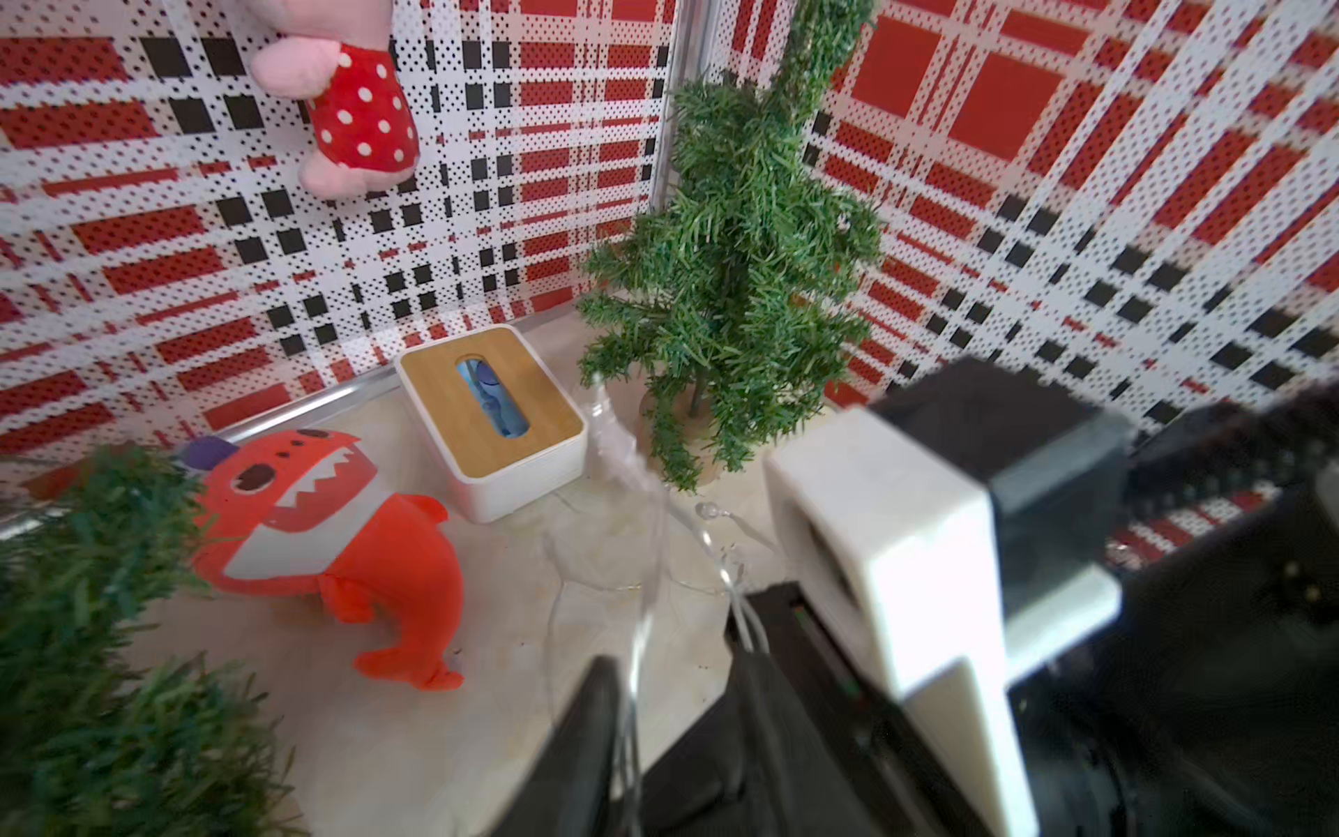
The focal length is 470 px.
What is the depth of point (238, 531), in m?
0.300
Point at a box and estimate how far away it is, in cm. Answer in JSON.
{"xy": [504, 425], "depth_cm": 43.4}
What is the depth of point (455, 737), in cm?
32.3
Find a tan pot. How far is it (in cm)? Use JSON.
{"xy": [694, 425], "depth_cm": 44.4}
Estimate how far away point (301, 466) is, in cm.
33.1
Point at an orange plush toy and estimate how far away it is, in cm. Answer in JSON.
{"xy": [304, 518], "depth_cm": 31.4}
